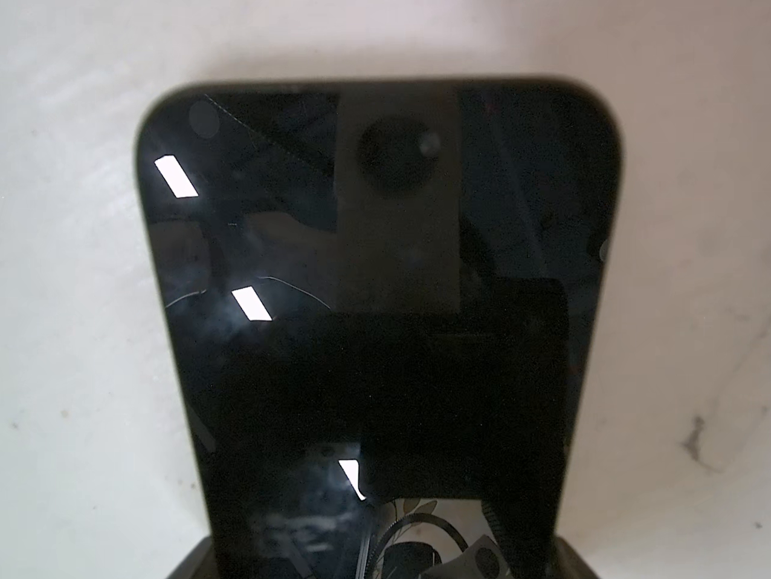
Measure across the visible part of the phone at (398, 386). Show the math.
True size ≈ 7.7 cm
Edge pixels: (181, 386), (581, 386)
Size in the image = 581 - 181 = 400 px
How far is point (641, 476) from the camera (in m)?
0.088
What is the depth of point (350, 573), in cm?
9.1
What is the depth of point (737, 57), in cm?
6.1
